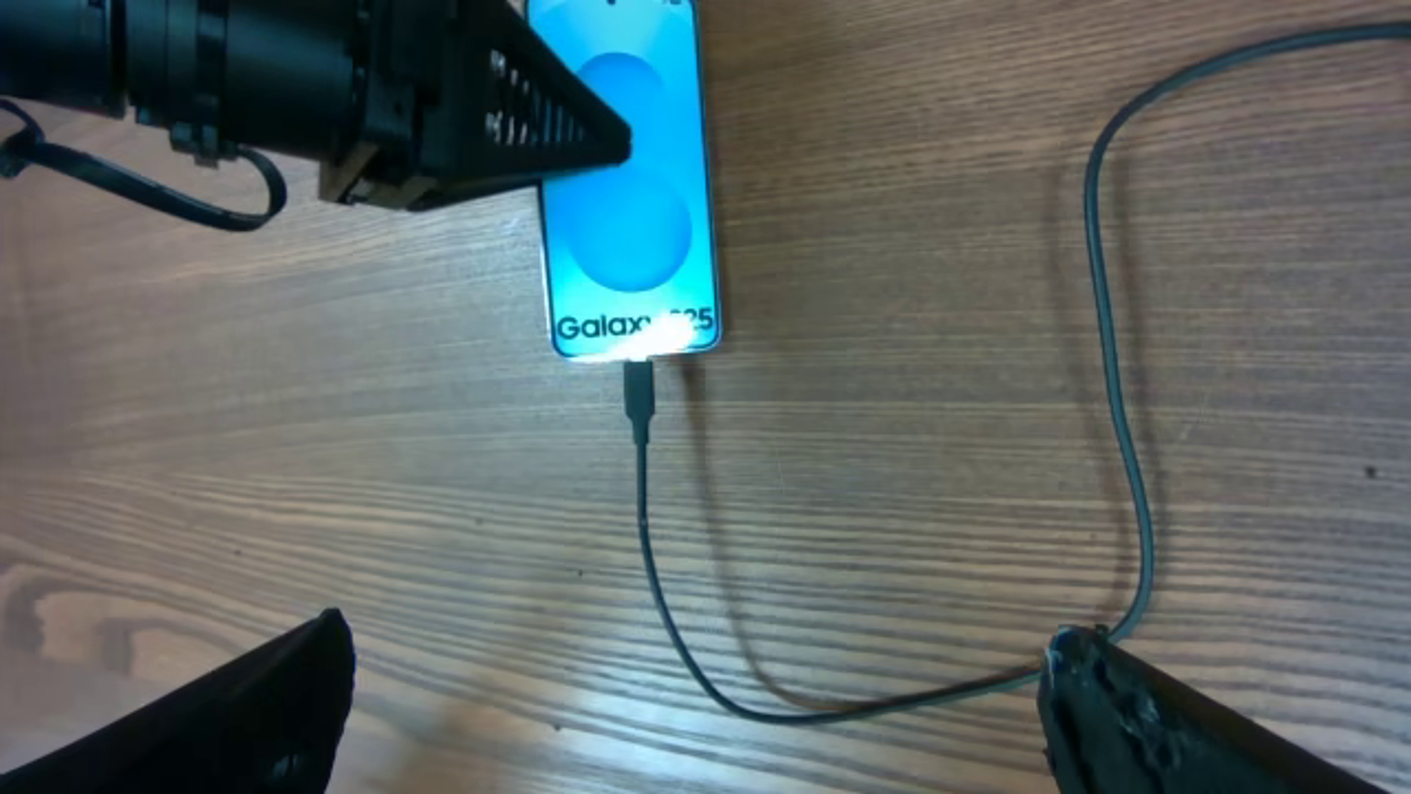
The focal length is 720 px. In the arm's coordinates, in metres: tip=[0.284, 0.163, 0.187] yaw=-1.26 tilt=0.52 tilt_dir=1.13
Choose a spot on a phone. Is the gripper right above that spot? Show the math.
Phone: at (629, 223)
Going straight down, the gripper lands at: (898, 447)
Offset right in the image ≈ -0.109 m
Offset up in the image ≈ 0.090 m
Image right, in the arm's axes = (cos(yaw), sin(yaw)) = (cos(-1.26), sin(-1.26)) = (0.306, -0.952)
Image up, in the arm's axes = (-sin(yaw), cos(yaw)) = (0.952, 0.306)
Move = offset right × image right + offset up × image up = -0.109 × (0.306, -0.952) + 0.090 × (0.952, 0.306) = (0.052, 0.131) m
Goal = tip + move = (0.284, 0.163) + (0.052, 0.131) = (0.336, 0.294) m
Distance to move = √(0.052² + 0.131²) = 0.141 m
Lined up (within 0.02 m)? 0.141 ≥ 0.02, so no
